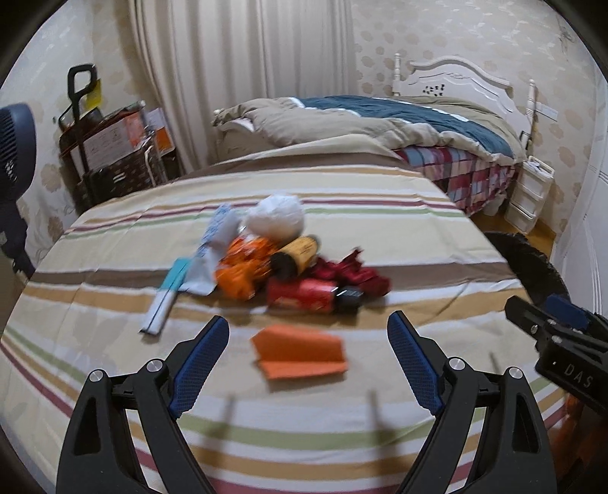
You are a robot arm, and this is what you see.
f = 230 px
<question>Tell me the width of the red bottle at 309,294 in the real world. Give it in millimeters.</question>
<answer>About 24 millimeters.</answer>
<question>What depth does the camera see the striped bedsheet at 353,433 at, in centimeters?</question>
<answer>About 10.7 centimeters.</answer>
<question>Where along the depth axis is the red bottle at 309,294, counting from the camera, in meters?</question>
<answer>About 0.165 meters.</answer>
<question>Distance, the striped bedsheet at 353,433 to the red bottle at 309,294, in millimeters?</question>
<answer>About 101 millimeters.</answer>
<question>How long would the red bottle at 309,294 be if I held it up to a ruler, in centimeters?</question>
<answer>About 6.9 centimeters.</answer>
